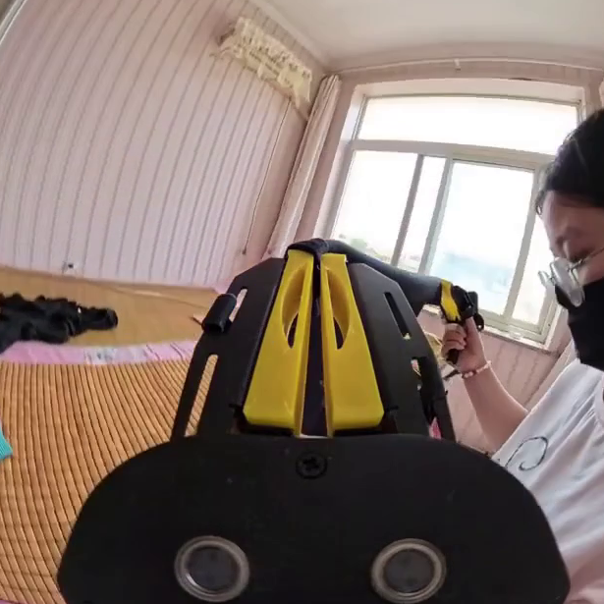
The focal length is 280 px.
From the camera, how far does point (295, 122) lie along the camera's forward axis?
2.54 metres

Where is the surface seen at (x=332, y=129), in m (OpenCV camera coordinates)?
(0.308, -1.823, 2.545)

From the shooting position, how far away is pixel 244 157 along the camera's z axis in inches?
92.44

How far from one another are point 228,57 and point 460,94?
7.316 feet

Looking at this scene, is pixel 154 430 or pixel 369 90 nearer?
pixel 154 430

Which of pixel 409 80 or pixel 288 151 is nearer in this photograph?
pixel 409 80

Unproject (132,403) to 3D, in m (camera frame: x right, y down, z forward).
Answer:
(-0.634, 0.402, 0.917)

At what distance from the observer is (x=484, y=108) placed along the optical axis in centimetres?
174.8

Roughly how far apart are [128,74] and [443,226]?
9.377 ft

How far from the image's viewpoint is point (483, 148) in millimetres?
1808

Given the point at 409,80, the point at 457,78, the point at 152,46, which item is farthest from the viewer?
the point at 409,80

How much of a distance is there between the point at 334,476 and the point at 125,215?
93.39 inches

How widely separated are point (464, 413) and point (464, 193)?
1829 mm

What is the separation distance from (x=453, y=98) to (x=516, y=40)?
0.87 metres

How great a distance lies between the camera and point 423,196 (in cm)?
222.2

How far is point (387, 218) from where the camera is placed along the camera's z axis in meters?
2.46

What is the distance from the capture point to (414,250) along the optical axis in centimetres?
231.7

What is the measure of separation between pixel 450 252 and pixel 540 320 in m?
0.95

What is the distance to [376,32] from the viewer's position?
5.590ft

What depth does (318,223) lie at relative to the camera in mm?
2740

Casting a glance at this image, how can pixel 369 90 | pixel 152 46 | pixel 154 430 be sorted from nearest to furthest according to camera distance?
pixel 154 430 < pixel 152 46 < pixel 369 90

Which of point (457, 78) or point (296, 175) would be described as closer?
point (457, 78)

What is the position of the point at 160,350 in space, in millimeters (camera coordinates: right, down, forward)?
(-714, 264, 1318)
